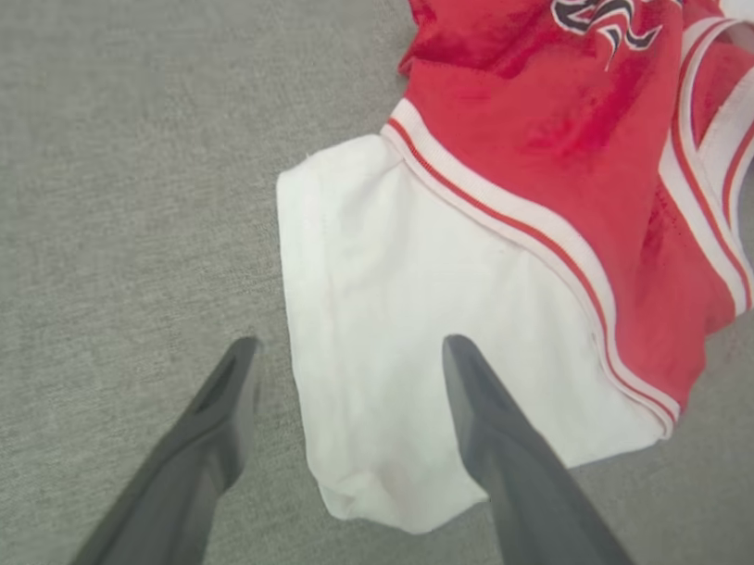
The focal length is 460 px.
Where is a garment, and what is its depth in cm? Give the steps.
Position in the image: (518, 223)
Endpoints: (340, 145), (703, 352)
Apparent size = sqrt((703 - 340)**2 + (352 - 145)**2) = 418 px
True size ~ 16.0 cm
Depth = focal length * true size / apparent size = 460 * 16.0 / 418 = 17.6 cm
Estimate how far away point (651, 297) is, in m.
0.17
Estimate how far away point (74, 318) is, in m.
0.15
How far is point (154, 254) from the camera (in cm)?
16.4
